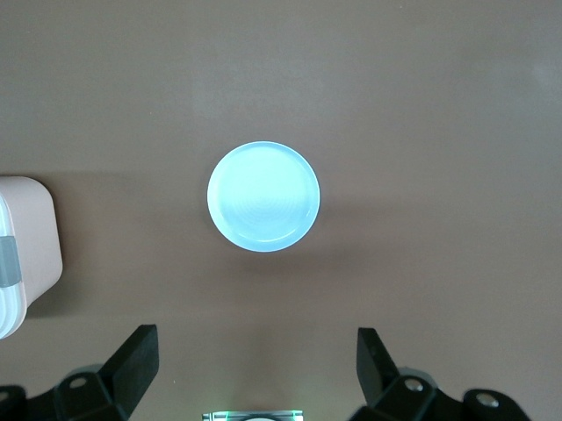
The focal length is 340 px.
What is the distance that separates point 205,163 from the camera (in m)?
0.56

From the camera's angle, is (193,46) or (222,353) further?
(222,353)

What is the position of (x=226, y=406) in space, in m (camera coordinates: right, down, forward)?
(-0.110, 0.381, 0.659)

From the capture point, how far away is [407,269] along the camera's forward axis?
61.0 centimetres

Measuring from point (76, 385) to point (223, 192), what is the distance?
0.47m

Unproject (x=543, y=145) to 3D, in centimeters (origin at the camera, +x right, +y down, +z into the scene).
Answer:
(44.3, -11.3, 57.2)

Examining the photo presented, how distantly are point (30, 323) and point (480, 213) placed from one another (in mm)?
833

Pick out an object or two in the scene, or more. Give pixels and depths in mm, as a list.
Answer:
- blue plate [262, 196]: 573 mm
- grey clip [9, 262]: 429 mm

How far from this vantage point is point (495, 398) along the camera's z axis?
9.5cm

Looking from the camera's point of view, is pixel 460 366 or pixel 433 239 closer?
pixel 433 239

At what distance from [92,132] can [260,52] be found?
11.83 inches

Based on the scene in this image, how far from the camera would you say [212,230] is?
1.925 ft

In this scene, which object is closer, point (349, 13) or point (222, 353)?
point (349, 13)

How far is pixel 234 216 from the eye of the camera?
0.58 m

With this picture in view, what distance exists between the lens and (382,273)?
61.1 centimetres

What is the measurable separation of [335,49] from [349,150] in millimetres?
160

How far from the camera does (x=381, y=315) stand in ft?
2.06

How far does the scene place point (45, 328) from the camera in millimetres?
616
